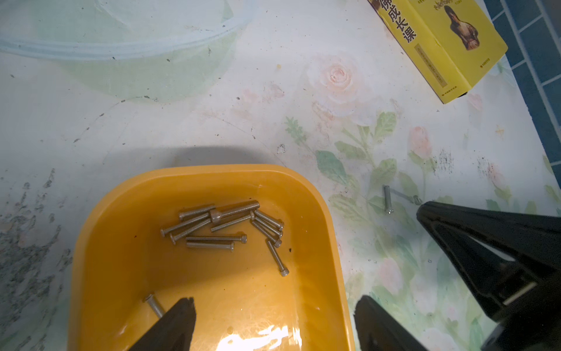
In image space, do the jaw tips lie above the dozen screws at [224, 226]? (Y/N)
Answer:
N.
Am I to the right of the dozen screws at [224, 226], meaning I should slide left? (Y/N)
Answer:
Y.
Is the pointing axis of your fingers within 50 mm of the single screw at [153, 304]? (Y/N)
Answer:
N.
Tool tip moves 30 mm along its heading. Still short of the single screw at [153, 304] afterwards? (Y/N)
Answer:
Y.
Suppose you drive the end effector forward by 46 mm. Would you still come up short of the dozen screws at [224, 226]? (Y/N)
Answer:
Y.
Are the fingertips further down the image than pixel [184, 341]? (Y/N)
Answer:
N.
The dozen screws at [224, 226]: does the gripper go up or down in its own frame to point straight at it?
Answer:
Down.
